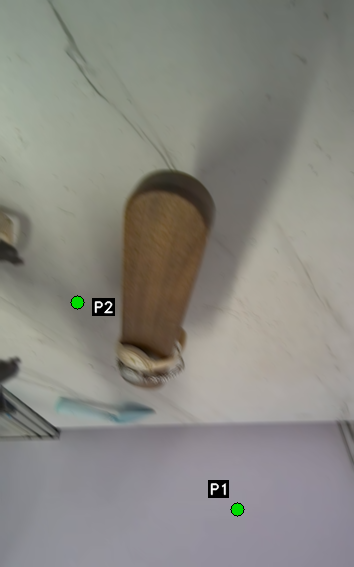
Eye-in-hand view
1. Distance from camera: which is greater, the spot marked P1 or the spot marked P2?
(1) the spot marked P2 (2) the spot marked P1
(2)
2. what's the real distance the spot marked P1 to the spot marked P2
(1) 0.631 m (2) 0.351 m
(1)
